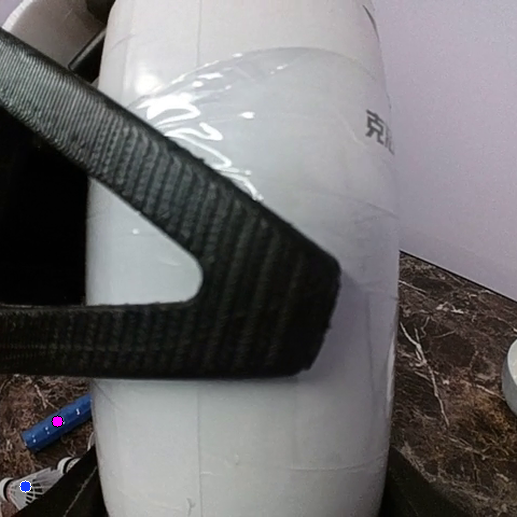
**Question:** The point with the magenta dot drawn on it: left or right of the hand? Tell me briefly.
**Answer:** Left, no doubt.

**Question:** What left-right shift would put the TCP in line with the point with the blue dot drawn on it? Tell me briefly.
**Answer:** 1.8 inches left, more or less.

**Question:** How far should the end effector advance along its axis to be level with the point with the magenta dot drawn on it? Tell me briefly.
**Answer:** 6.5 inches ahead.

